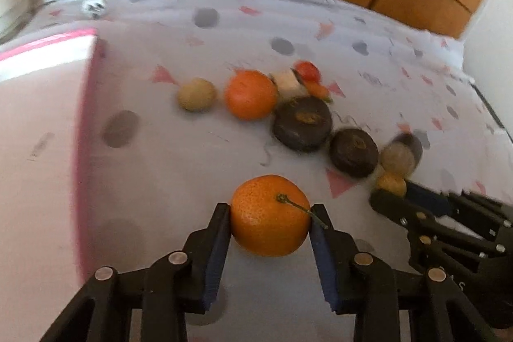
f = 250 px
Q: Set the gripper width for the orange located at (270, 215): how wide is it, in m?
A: I'd put it at 0.036 m.
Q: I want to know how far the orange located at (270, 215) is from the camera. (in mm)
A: Estimated at 107 mm.
